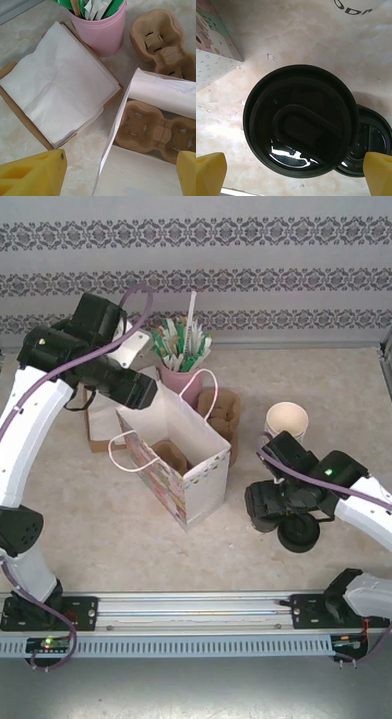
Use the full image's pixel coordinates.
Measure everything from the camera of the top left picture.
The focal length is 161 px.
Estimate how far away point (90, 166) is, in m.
0.381
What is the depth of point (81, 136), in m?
0.388
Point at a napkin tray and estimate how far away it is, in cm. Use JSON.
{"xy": [54, 89], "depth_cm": 34.8}
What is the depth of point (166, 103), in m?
0.264
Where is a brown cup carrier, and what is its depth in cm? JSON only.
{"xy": [164, 130], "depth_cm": 34.7}
